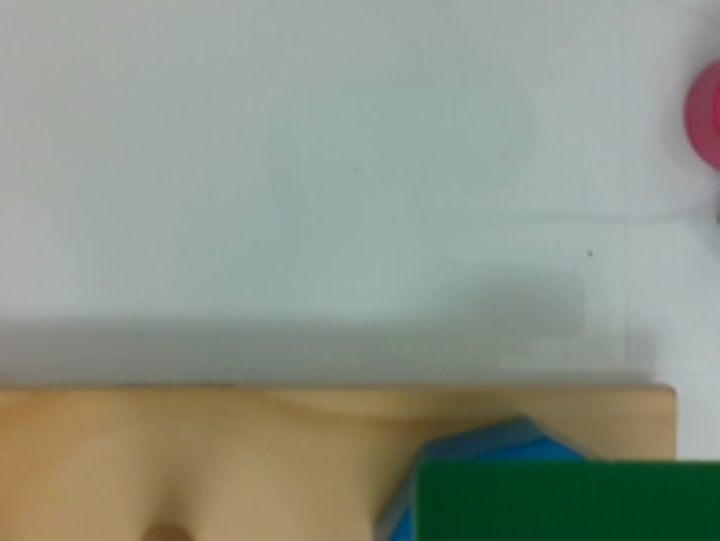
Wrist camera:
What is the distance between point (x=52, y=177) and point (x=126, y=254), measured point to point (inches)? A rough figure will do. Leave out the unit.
1
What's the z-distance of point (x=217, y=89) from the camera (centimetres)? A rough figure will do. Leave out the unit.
31
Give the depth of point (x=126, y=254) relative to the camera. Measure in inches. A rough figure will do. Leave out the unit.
12
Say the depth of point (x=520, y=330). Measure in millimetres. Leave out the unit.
316
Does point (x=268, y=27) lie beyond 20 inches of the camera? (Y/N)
N.
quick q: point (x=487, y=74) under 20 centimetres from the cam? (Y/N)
N.
